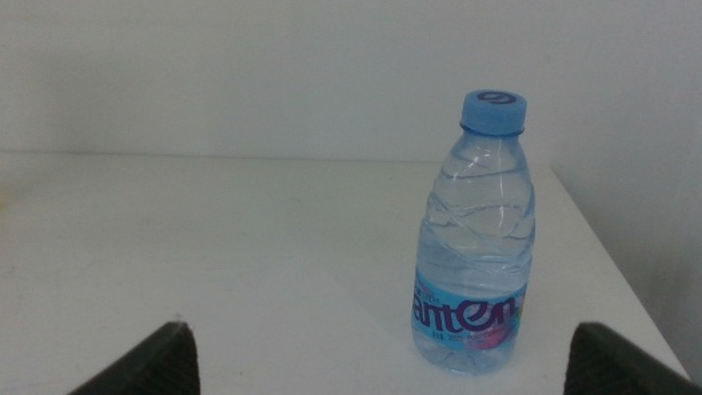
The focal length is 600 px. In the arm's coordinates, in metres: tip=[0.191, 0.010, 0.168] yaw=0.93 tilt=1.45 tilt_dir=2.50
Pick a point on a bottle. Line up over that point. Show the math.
Bottle: pixel (477, 228)
Going straight down, the gripper lands: below the image
Gap right in the image ≈ 0.064 m
Gap up in the image ≈ 0.192 m
Image right, in the arm's axes = (cos(yaw), sin(yaw)) = (cos(0.93), sin(0.93)) = (0.598, 0.802)
Image up, in the arm's axes = (-sin(yaw), cos(yaw)) = (-0.802, 0.598)
Move = gap right × image right + gap up × image up = 0.064 × (0.598, 0.802) + 0.192 × (-0.802, 0.598) = (-0.116, 0.166) m
New position = tip + move = (0.191, 0.010) + (-0.116, 0.166) = (0.075, 0.176) m
Length of the move = √((-0.116)² + 0.166²) = 0.203 m
Lined up before the move (within 0.02 m)? 0.203 ≥ 0.02, so no
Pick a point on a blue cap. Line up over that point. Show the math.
Blue cap: pixel (494, 108)
Going straight down, the gripper lands: below the image
Gap right in the image ≈ 0.063 m
Gap up in the image ≈ 0.199 m
Image right, in the arm's axes = (cos(yaw), sin(yaw)) = (cos(0.93), sin(0.93)) = (0.598, 0.802)
Image up, in the arm's axes = (-sin(yaw), cos(yaw)) = (-0.802, 0.598)
Move = gap right × image right + gap up × image up = 0.063 × (0.598, 0.802) + 0.199 × (-0.802, 0.598) = (-0.122, 0.170) m
New position = tip + move = (0.191, 0.010) + (-0.122, 0.170) = (0.069, 0.180) m
Length of the move = √((-0.122)² + 0.170²) = 0.209 m
Lined up before the move (within 0.02 m)? 0.209 ≥ 0.02, so no
